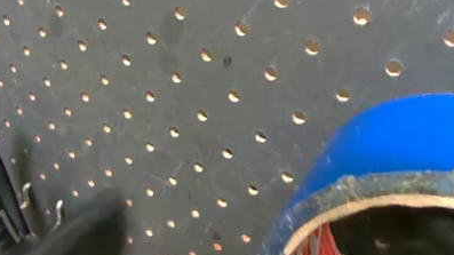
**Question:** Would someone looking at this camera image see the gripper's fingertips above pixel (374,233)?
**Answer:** Yes.

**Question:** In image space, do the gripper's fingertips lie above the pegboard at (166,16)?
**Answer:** No.

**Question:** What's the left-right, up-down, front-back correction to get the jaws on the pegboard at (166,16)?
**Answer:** 3.7 centimetres to the left / 2.7 centimetres up / 6.3 centimetres forward.

